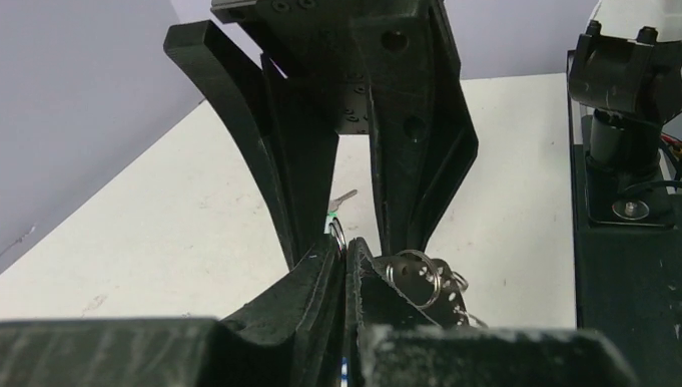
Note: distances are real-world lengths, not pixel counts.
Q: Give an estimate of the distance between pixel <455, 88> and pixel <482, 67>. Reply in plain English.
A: The vector from pixel <455, 88> to pixel <482, 67> has a length of 64.6 cm.
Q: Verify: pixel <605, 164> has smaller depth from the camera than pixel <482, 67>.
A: Yes.
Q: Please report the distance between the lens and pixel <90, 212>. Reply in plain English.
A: Pixel <90, 212> is at a depth of 67.4 cm.
